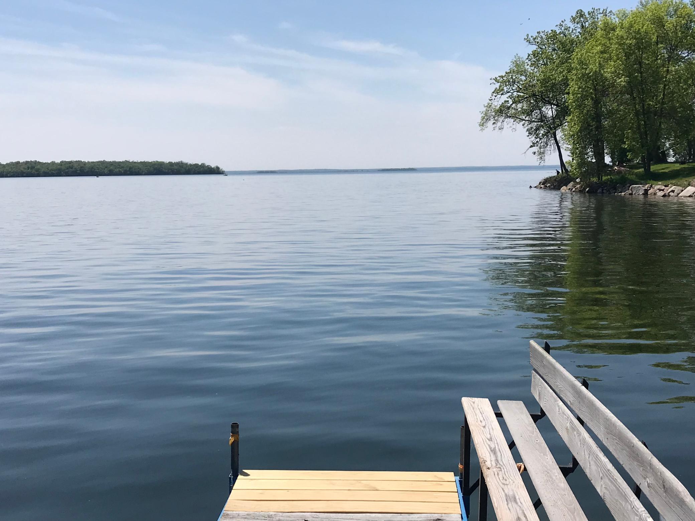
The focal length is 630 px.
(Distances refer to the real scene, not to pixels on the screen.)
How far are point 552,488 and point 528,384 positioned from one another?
500 cm

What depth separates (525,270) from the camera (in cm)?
1959

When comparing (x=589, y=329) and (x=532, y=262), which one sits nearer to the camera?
(x=589, y=329)

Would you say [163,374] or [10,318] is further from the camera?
[10,318]

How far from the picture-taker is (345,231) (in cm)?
3244

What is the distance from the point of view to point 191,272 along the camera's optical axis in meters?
20.1

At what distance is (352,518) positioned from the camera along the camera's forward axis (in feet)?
15.9

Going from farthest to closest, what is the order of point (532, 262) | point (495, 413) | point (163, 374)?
point (532, 262) → point (163, 374) → point (495, 413)

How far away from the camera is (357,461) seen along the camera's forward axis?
6820 mm

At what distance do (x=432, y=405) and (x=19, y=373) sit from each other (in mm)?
6689

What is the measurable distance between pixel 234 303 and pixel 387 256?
884cm

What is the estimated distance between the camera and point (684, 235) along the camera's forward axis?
2695 cm

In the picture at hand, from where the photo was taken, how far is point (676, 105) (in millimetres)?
60500

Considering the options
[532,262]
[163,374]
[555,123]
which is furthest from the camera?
[555,123]

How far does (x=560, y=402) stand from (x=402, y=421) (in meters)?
3.36

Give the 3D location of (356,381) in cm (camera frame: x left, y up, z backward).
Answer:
(-14, -181, -944)

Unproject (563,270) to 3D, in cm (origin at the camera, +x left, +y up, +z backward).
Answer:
(-664, -30, -1936)

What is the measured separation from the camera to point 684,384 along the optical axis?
356 inches

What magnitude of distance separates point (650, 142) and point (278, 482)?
64.7m

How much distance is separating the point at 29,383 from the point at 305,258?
44.7 ft

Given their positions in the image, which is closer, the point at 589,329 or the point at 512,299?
the point at 589,329

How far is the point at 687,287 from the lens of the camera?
16.1m

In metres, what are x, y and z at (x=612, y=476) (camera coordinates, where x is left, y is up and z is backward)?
(-1.51, -1.24, -3.60)
